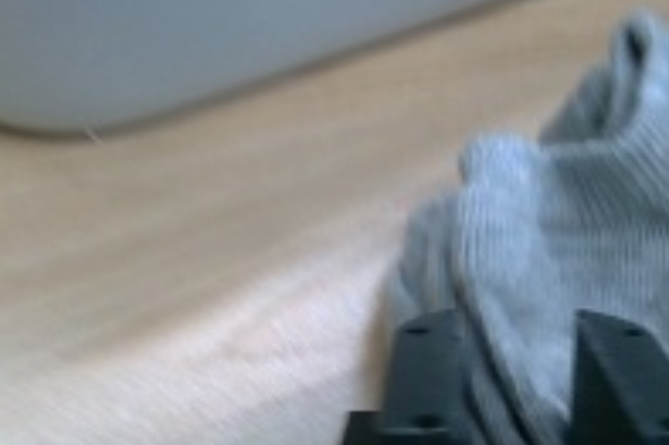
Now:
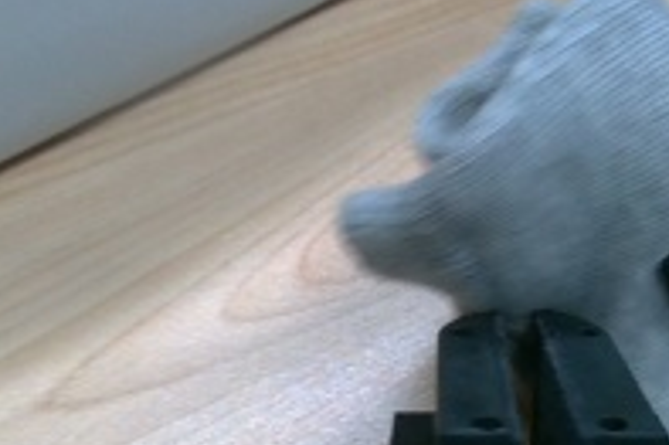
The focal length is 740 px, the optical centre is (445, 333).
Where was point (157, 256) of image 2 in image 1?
[313, 227]
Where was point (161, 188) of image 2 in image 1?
[309, 165]
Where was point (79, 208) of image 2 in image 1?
[236, 170]
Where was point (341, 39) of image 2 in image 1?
[454, 57]
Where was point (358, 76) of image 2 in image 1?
[472, 94]
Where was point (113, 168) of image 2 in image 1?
[264, 138]
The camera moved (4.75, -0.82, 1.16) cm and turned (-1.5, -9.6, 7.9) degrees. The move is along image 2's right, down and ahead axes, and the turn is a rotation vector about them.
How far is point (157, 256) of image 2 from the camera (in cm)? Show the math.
In image 1: (313, 227)
Lens distortion: small
Without the rotation = (313, 227) rotated by (1.5, 9.6, -7.9) degrees = (423, 220)
Parallax in x = 423 - 157 = 266 px
Pixels from centre = 423 - 445 = -22 px
Depth = (focal length * move right - pixels from centre * move ahead) / parallax = (740 * 4.75 - (-22) * 1.16) / 266 = (3515 - (-25.52)) / 266 = 3540.52 / 266 = 13.3 cm
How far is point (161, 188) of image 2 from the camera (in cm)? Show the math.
In image 1: (309, 165)
Lens distortion: small
Without the rotation = (309, 165) rotated by (1.5, 9.6, -7.9) degrees = (411, 160)
Parallax in x = 411 - 161 = 250 px
Pixels from centre = 411 - 445 = -34 px
Depth = (focal length * move right - pixels from centre * move ahead) / parallax = (740 * 4.75 - (-34) * 1.16) / 250 = (3515 - (-39.44)) / 250 = 3554.44 / 250 = 14.2 cm
